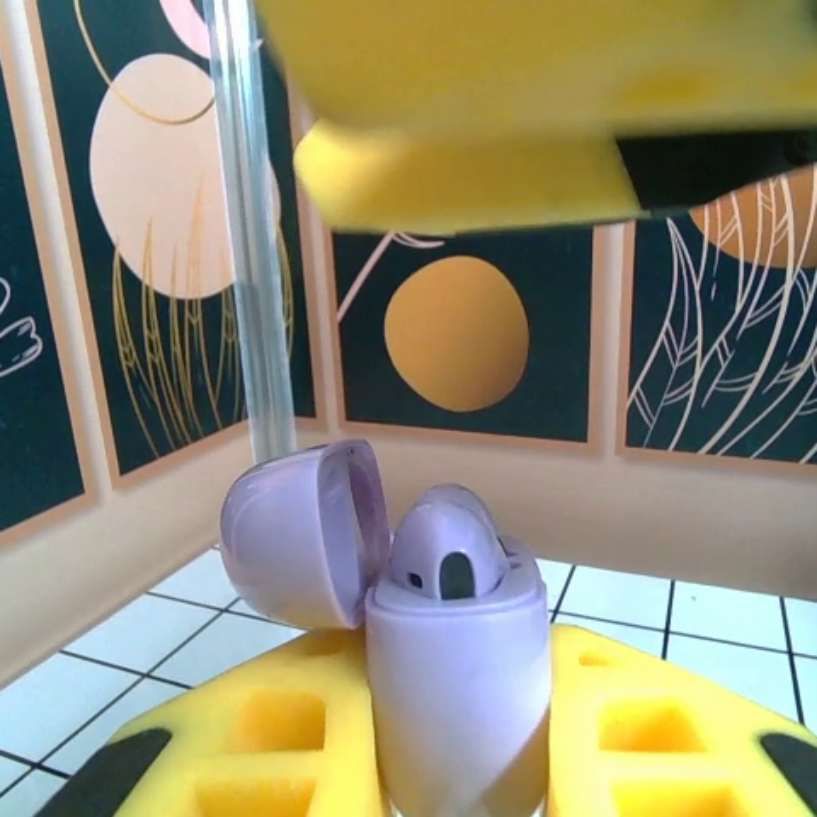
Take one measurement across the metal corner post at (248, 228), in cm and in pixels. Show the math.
Physical size: about 5.4 cm
Opposite edges: (231, 230), (277, 226)
Size in pixels = sqrt((277 - 231)^2 + (230 - 226)^2) = 46 px
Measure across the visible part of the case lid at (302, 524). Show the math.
Physical size: about 1.9 cm
Opposite edges: (292, 454), (319, 628)
Size in pixels = sqrt((319 - 292)^2 + (628 - 454)^2) = 176 px
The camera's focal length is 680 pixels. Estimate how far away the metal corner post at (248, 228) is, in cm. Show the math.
Distance from the camera = focal length * physical size / size in pixels = 680 * 5.4 / 46 = 79.8 cm
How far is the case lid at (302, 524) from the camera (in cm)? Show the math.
Distance from the camera = focal length * physical size / size in pixels = 680 * 1.9 / 176 = 7.3 cm
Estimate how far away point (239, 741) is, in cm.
6.5
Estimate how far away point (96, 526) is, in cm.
65.6
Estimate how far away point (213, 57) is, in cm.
74.9
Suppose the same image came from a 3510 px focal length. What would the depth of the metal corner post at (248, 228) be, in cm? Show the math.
Distance from the camera = focal length * physical size / size in pixels = 3510 * 5.4 / 46 = 412.0 cm
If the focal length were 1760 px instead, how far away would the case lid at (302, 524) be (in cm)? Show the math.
Distance from the camera = focal length * physical size / size in pixels = 1760 * 1.9 / 176 = 19.0 cm
